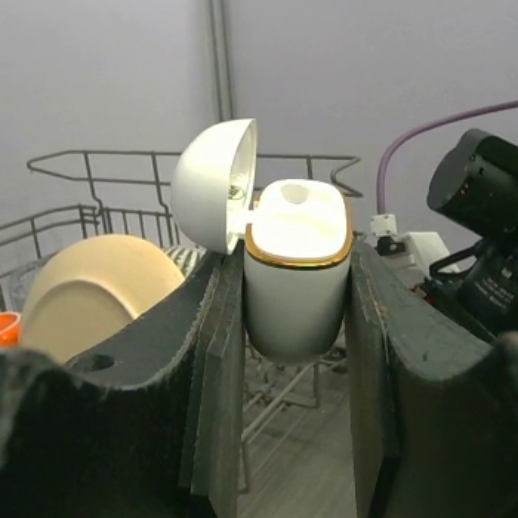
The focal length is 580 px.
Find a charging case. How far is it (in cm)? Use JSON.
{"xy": [296, 230], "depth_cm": 12.2}
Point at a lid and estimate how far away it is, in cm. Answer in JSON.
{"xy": [213, 176], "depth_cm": 11.6}
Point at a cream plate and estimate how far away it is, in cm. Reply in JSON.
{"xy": [102, 281], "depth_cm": 40.2}
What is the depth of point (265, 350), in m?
0.123
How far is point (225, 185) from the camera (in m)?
0.116
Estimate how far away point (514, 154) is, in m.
0.400
